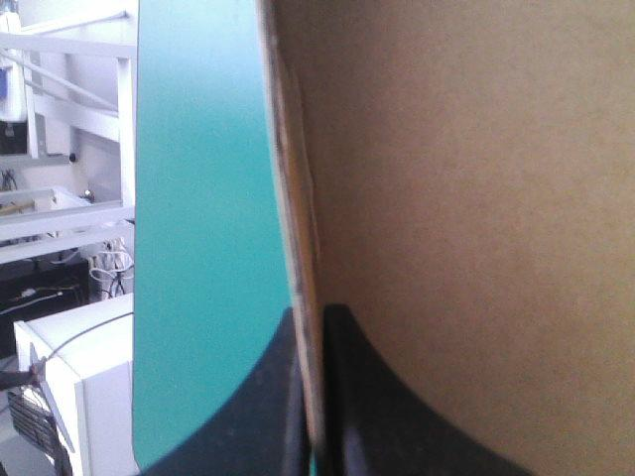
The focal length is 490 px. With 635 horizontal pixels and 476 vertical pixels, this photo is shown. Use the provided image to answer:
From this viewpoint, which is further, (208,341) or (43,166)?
(43,166)

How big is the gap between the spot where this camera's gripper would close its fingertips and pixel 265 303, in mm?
277

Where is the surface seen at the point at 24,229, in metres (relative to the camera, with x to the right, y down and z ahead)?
(-0.942, 0.052, 1.616)

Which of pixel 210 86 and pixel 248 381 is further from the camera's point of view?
pixel 210 86

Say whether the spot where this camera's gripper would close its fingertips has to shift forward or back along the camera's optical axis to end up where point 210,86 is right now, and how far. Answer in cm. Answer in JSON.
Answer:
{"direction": "forward", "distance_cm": 28.0}

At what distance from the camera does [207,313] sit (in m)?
0.45

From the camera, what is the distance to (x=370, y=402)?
76 mm

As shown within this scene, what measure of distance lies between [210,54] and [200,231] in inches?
6.02

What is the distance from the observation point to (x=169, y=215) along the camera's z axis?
477 mm

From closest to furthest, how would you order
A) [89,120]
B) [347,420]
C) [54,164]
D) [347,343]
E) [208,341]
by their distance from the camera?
[347,420], [347,343], [208,341], [89,120], [54,164]

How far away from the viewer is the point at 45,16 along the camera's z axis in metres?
2.10

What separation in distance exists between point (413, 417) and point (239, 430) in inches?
0.98

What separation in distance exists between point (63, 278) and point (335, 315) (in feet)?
8.93

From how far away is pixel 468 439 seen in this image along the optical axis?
65 mm

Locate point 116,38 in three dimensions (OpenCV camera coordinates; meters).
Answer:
(-0.732, -0.654, 1.842)

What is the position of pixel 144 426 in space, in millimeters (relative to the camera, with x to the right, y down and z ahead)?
(-199, 251, 582)

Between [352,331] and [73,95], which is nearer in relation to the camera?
[352,331]

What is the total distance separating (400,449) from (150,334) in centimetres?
52.5

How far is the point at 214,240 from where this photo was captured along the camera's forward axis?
428 millimetres

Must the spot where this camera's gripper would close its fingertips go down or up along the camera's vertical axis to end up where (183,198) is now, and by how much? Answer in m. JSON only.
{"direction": "up", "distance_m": 0.045}

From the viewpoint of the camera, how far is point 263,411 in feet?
0.24

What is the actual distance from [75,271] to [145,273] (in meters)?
2.26

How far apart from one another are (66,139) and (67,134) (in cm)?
3.3

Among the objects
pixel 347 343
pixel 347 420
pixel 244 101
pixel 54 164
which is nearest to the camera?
pixel 347 420

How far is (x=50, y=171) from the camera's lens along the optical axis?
2691mm

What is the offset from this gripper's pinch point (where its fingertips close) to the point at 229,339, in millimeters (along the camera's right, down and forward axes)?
(-75, 80, 314)

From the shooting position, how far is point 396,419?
0.07 m
